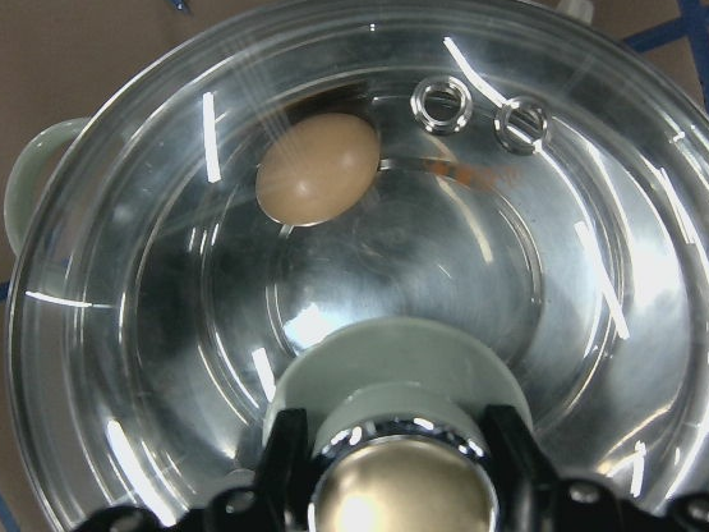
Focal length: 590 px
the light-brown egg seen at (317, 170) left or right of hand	Left
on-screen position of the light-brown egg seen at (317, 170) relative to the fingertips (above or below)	Above
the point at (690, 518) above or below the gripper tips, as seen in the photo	Below
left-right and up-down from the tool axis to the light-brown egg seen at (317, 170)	2.6 cm to the left and 7.3 cm up
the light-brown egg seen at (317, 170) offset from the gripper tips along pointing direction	9.7 cm
